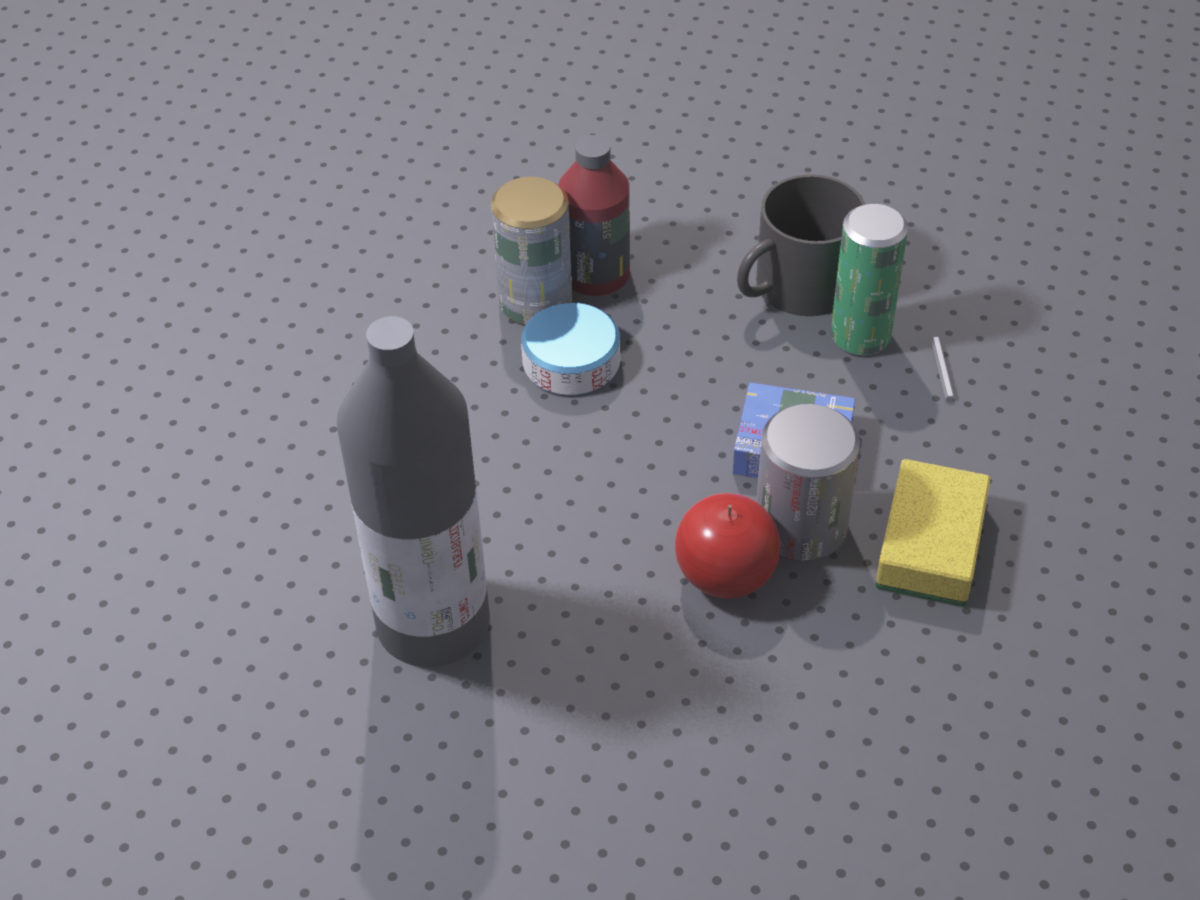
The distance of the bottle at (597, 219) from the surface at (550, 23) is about 0.4 m.
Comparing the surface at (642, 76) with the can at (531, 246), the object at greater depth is the surface at (642, 76).
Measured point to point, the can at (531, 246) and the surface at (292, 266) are 0.3 m apart.
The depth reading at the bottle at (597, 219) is 1.5 m.
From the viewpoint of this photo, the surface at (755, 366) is 1.5 m away.
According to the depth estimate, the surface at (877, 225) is 1.4 m from the camera.
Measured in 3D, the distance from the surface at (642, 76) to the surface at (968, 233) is 0.4 m.
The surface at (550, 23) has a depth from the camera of 1.9 m.
